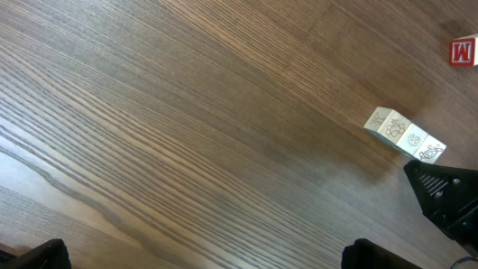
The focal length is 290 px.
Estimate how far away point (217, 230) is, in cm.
38.0
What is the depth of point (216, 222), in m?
0.38
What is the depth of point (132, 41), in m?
0.31
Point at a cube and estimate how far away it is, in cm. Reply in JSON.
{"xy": [473, 48], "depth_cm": 31.9}
